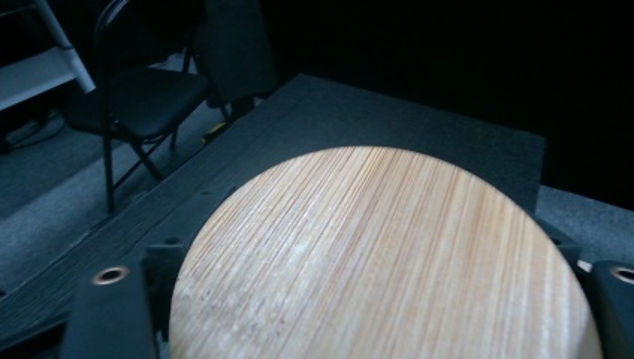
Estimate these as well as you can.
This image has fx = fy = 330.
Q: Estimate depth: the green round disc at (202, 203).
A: I don't see any green round disc in this image.
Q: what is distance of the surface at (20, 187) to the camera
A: 152.1 centimeters
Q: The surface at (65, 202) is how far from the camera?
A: 144.3 centimeters
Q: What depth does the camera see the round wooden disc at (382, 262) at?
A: 6.5 centimeters
